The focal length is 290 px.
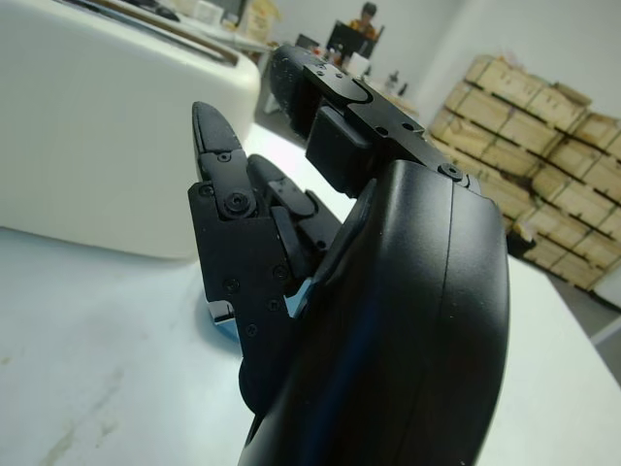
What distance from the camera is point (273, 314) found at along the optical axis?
0.234 feet

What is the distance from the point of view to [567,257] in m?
2.872

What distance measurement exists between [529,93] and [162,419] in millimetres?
3657

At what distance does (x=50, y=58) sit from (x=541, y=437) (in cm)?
48.8

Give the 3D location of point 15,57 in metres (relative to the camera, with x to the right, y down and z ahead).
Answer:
(-0.150, -0.090, 0.148)

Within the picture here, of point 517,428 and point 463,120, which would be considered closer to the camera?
point 517,428

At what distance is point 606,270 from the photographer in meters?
2.811

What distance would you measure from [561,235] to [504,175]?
2.562 ft

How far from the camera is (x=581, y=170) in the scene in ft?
8.204

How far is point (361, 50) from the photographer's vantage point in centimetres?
338.6

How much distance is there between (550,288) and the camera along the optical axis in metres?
0.580

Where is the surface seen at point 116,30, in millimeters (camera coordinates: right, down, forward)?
(-96, -104, 151)

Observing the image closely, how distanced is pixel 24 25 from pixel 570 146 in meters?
3.743

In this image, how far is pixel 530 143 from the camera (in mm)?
2866

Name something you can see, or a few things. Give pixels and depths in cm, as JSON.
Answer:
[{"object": "person", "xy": [366, 15], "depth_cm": 346.2}]

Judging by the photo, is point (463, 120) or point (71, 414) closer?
point (71, 414)

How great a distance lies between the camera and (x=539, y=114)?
8.987ft

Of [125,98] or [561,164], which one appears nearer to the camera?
[125,98]
